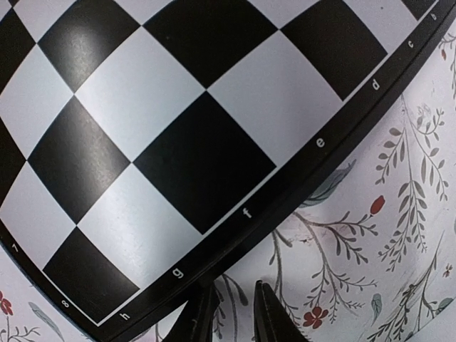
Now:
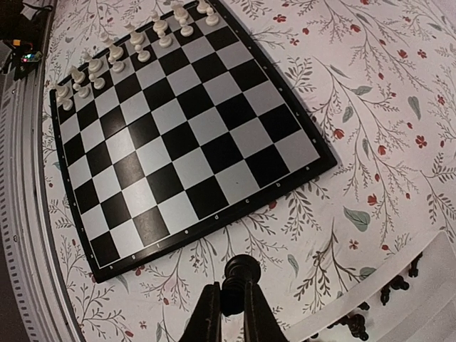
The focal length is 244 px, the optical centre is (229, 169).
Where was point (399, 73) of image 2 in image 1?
out of view
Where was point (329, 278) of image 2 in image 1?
[408, 318]
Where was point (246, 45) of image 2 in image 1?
out of view
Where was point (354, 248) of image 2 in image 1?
[446, 275]
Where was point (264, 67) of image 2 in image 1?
out of view
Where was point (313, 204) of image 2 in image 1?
[429, 209]
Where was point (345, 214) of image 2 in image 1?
[454, 226]
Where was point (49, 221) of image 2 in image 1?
out of view
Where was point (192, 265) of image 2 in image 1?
hidden
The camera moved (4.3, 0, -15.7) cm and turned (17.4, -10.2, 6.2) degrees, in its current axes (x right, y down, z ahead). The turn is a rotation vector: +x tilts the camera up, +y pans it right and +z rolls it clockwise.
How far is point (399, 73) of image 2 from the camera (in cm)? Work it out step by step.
Match in image 1: out of view, so can't triangulate
Depth ≈ 24.0 cm
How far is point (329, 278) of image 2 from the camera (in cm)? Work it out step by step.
Match in image 1: (408, 318)
Lens distortion: too large to triangulate
Depth ≈ 20.9 cm
